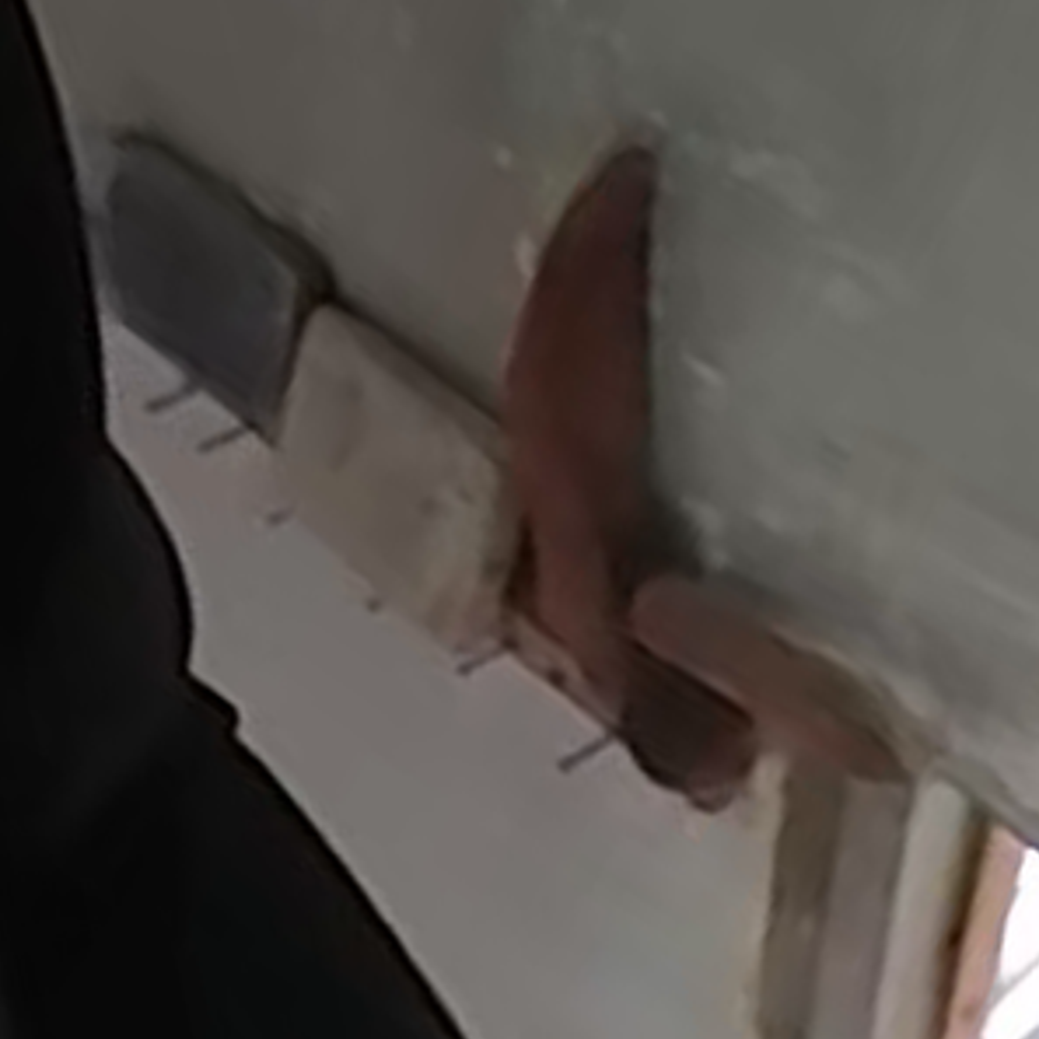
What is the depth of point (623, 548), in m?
0.759
